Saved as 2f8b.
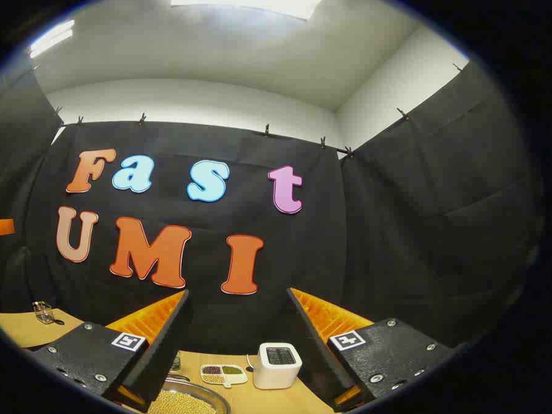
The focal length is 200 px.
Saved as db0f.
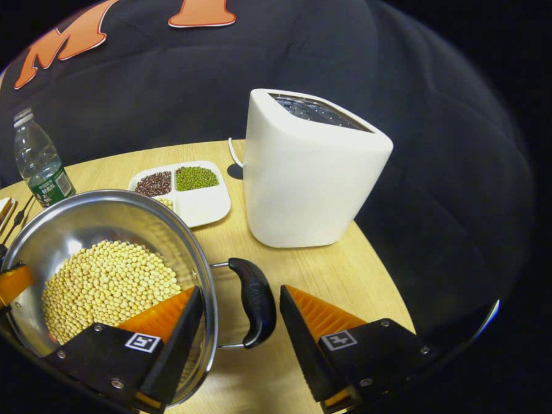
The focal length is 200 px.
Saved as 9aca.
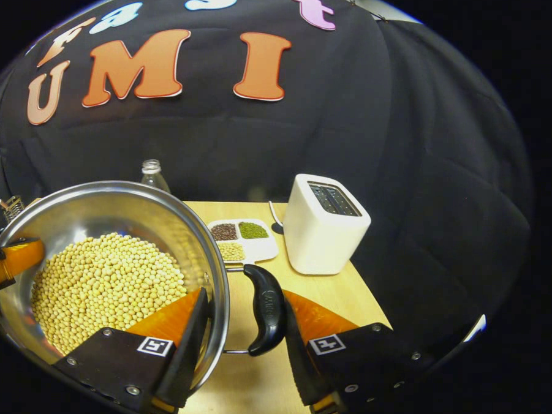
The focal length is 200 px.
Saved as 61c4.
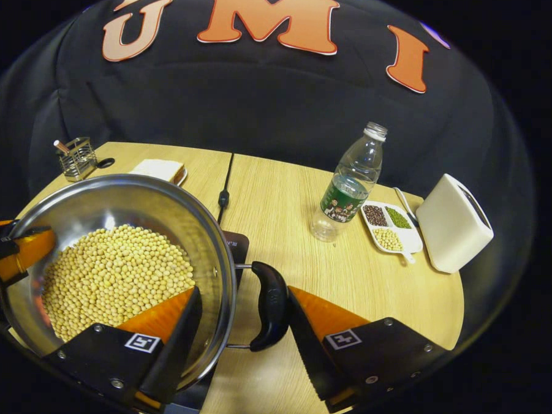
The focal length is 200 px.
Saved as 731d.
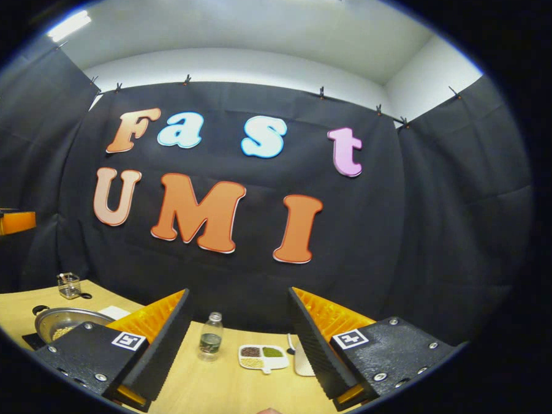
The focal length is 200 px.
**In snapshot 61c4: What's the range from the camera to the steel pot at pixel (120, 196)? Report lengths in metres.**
Around 0.177 m

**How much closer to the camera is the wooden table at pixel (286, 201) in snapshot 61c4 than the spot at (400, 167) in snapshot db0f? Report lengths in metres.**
0.109 m

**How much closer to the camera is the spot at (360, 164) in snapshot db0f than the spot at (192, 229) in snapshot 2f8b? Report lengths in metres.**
0.630 m

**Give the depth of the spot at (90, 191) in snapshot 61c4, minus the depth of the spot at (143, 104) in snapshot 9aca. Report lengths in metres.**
-0.264 m

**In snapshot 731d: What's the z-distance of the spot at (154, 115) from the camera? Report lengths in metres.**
Around 0.728 m

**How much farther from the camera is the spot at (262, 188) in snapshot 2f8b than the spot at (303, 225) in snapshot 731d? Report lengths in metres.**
0.172 m

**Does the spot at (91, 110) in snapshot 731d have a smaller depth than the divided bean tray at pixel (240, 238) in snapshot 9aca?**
No

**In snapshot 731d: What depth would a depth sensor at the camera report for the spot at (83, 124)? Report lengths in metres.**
Around 0.627 m

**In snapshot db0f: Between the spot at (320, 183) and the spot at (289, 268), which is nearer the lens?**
The spot at (320, 183)

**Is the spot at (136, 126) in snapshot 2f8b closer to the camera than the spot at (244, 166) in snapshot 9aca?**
No

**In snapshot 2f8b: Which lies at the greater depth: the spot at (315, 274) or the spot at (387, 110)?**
The spot at (387, 110)

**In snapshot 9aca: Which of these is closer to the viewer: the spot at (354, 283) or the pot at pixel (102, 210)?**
The pot at pixel (102, 210)

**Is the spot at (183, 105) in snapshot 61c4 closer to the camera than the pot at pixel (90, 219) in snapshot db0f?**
No

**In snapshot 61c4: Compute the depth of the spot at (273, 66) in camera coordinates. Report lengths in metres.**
Around 0.384 m

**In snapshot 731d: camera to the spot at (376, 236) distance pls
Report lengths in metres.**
Around 0.811 m

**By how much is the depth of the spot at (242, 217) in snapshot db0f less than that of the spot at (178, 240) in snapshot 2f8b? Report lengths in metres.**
0.484 m

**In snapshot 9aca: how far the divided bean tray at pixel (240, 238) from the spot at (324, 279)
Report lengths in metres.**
Around 0.217 m

